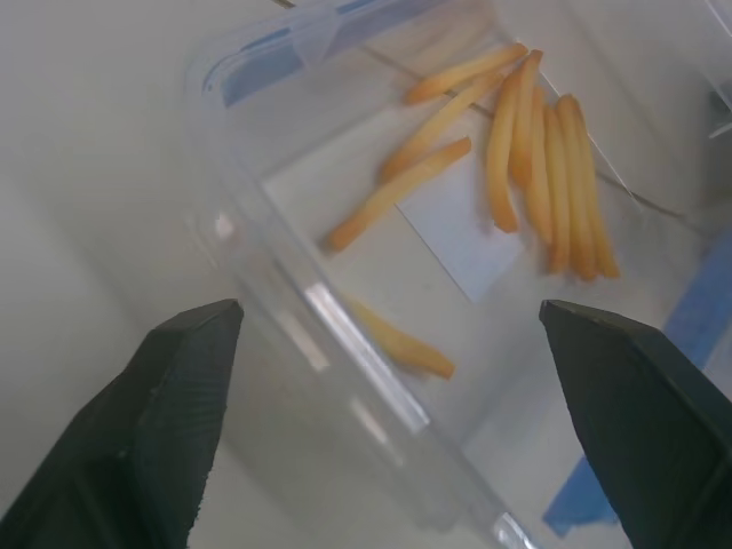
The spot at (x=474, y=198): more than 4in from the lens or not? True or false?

True.

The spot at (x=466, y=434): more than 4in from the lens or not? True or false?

True.

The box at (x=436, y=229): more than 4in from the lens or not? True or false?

True.

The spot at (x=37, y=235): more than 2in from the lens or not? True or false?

True.

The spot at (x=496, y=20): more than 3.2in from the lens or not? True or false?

True.

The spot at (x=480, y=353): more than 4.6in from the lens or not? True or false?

True.

